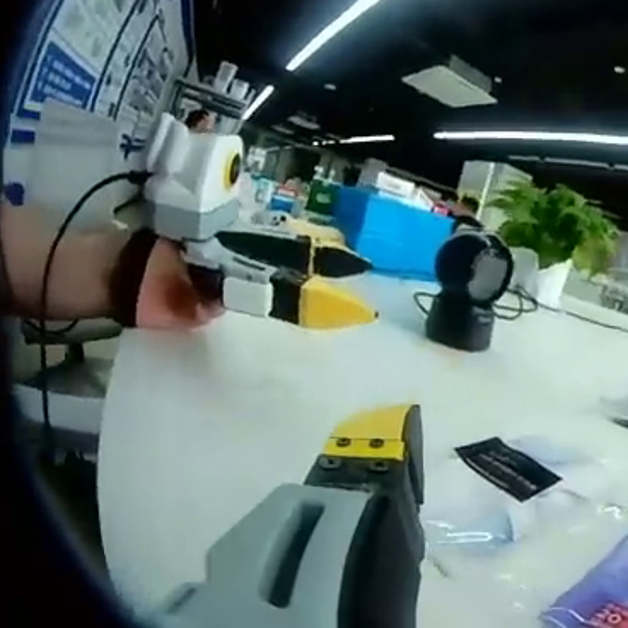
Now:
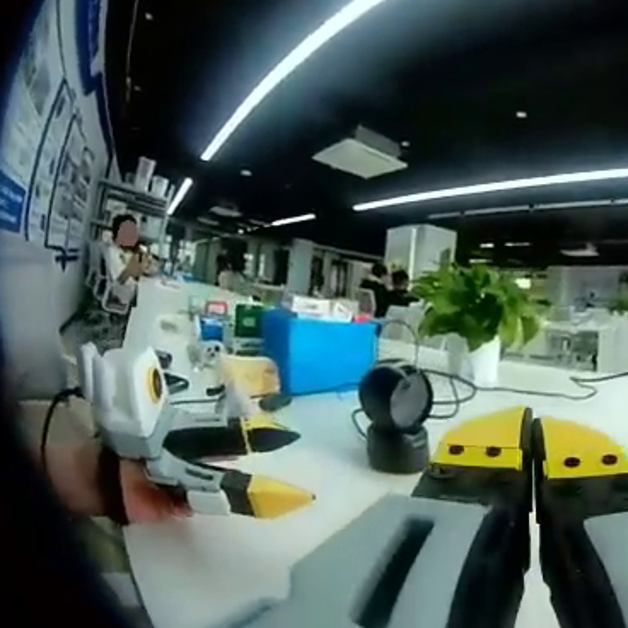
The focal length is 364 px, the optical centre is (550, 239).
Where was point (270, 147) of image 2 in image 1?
[359, 65]
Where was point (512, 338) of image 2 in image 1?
[585, 264]
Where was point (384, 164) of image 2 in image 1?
[474, 96]
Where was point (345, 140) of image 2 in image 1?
[437, 67]
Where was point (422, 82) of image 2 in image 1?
[524, 22]
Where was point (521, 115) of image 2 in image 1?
[619, 70]
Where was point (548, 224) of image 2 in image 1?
[624, 187]
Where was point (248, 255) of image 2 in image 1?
[319, 167]
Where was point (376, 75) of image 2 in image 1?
[478, 9]
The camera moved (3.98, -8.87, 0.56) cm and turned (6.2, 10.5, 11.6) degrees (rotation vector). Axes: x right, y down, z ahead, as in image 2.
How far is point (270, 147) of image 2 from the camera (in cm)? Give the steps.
In image 1: (359, 65)
Lens distortion: too large to triangulate
Depth by eye ≈ 359.0 cm
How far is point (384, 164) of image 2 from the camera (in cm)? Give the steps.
In image 1: (474, 96)
Lens distortion: too large to triangulate
Depth by eye ≈ 401.1 cm
